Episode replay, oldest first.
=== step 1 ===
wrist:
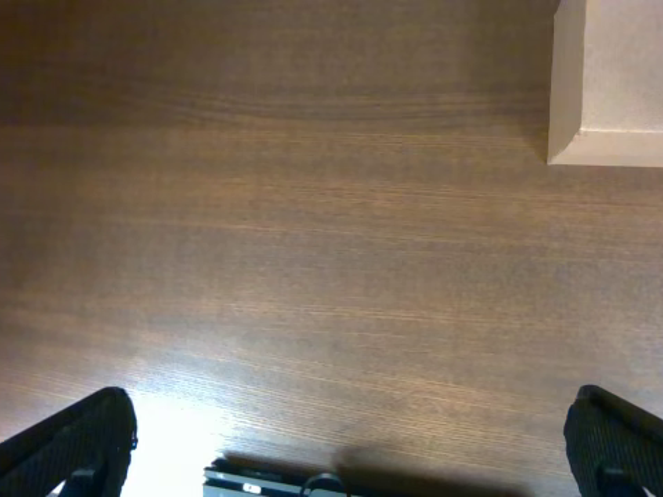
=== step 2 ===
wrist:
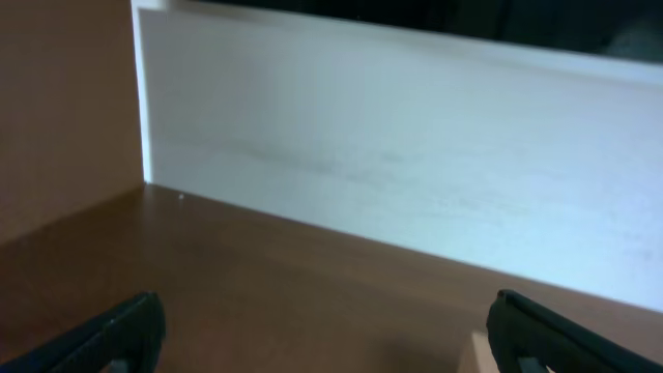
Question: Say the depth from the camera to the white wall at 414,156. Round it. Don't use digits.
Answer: Sixty centimetres.

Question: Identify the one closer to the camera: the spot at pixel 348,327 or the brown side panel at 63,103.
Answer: The spot at pixel 348,327.

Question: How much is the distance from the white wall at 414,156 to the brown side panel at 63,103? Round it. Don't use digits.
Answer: Fifty-nine centimetres.

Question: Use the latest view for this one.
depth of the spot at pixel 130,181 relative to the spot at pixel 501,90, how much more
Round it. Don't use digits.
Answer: Eighteen centimetres.

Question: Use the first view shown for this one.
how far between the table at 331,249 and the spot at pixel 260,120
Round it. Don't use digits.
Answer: Fifteen centimetres.

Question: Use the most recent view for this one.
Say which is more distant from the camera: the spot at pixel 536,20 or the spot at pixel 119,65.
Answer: The spot at pixel 119,65.

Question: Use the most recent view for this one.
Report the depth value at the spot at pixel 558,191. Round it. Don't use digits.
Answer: Fifty-six centimetres.

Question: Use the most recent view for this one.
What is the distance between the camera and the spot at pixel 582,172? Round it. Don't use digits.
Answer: Fifty-four centimetres.

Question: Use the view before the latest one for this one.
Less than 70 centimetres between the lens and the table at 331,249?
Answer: Yep.

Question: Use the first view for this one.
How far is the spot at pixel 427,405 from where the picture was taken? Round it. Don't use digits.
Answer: Thirty-eight centimetres.

